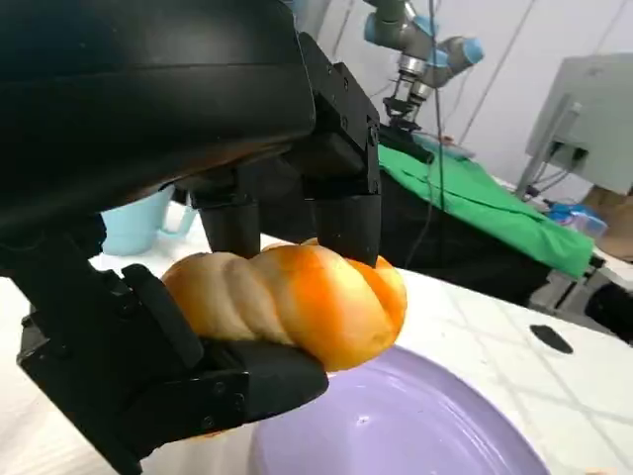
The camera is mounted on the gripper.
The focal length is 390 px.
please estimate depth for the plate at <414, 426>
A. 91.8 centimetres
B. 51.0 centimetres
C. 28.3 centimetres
C. 28.3 centimetres

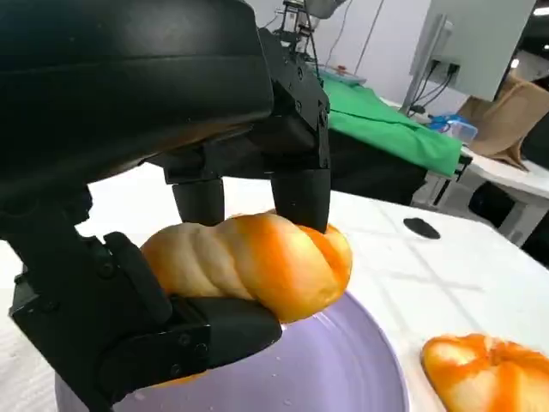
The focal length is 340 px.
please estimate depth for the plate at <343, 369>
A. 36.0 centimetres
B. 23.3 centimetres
B. 23.3 centimetres

